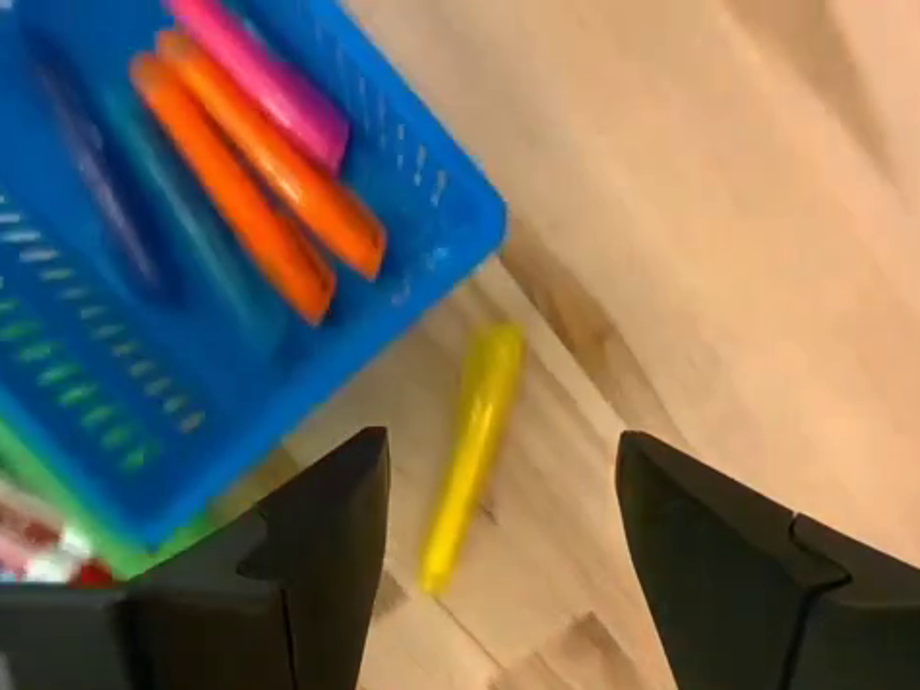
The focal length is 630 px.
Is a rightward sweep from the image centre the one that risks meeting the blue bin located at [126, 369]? No.
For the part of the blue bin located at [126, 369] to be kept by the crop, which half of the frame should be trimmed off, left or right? Right.
